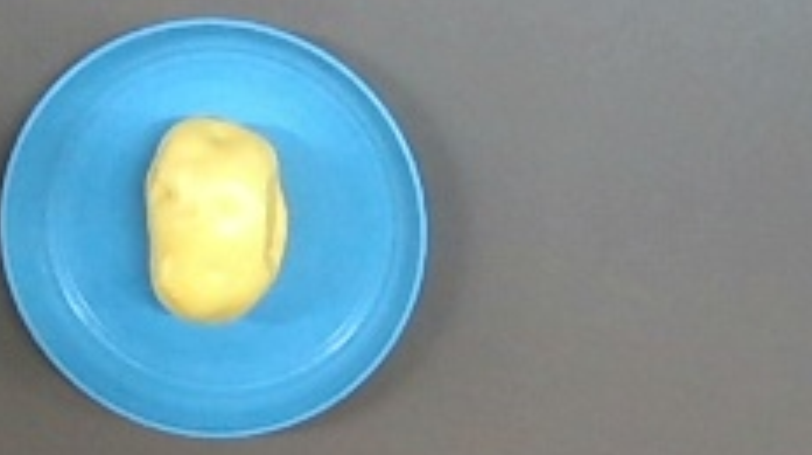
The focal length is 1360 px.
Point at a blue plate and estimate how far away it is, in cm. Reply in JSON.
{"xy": [250, 376], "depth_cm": 65.9}
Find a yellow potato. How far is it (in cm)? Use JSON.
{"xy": [218, 215], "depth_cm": 59.9}
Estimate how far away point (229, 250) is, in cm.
60.1
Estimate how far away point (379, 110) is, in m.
0.634
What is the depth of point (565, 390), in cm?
67.5
